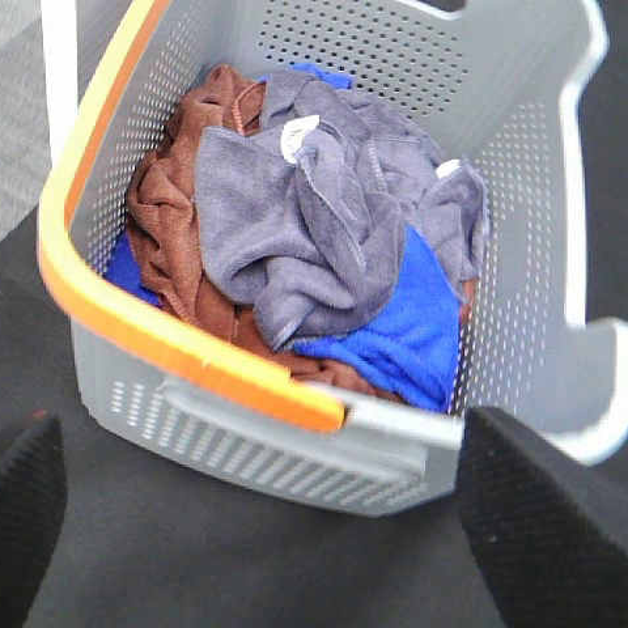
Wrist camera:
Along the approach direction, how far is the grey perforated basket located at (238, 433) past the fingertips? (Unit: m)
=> 0.150 metres
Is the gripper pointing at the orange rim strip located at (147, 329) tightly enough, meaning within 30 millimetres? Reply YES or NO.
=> NO
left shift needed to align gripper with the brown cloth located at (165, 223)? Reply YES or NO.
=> YES
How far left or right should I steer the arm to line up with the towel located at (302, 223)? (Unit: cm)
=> 3.0 centimetres to the right
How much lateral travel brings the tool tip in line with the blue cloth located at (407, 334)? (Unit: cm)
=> 9.7 centimetres to the right
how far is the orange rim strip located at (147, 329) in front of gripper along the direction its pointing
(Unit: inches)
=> 4.6 inches
